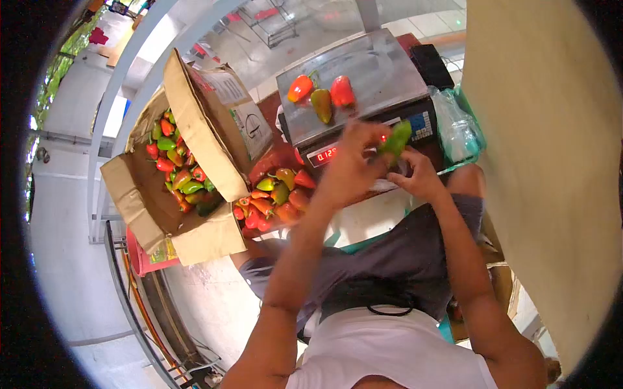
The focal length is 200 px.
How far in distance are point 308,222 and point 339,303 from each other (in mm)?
233

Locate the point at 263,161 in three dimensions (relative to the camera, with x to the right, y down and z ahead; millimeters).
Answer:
(-219, -73, 628)

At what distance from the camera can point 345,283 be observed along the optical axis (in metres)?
0.40

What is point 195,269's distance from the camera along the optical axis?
4.574ft

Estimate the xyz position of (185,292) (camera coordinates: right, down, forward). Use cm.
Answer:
(-158.6, 118.3, 150.6)

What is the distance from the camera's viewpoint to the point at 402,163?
414mm

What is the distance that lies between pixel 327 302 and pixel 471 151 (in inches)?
20.16

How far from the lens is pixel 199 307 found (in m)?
1.41

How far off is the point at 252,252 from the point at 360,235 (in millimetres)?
573

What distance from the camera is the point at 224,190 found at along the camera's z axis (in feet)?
1.06

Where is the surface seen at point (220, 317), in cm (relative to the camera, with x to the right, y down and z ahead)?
(-96.9, 118.4, 127.2)

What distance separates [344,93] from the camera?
395mm

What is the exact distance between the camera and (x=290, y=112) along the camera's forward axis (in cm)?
47.1

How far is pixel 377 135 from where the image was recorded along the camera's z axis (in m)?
0.29

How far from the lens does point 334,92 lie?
0.40 meters
